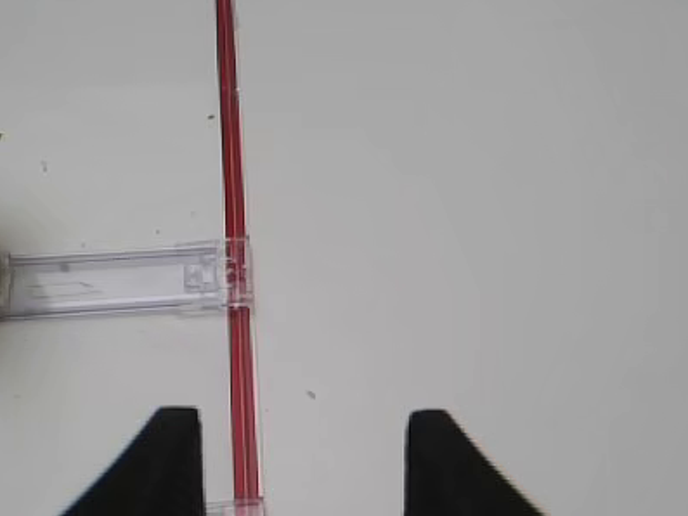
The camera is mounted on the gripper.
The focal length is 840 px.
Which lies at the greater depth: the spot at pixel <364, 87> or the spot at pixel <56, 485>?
Of the pair the spot at pixel <364, 87> and the spot at pixel <56, 485>, the one farther out is the spot at pixel <364, 87>.
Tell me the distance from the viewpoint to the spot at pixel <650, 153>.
The distance from the camera to the spot at pixel <650, 153> is 46 cm.
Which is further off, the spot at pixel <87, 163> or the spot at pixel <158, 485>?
Between the spot at pixel <87, 163> and the spot at pixel <158, 485>, the object deeper in the scene is the spot at pixel <87, 163>.
